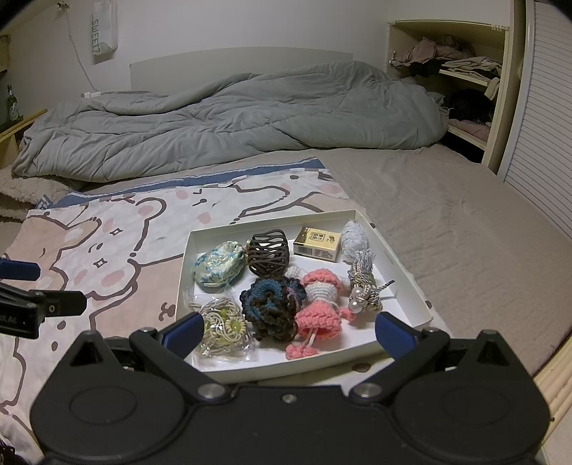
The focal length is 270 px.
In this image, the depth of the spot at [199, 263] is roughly 0.425 m.
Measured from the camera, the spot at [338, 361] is 0.285 m away.
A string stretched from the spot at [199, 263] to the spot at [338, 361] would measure 0.272 m.
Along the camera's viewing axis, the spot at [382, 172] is 0.778 m out.
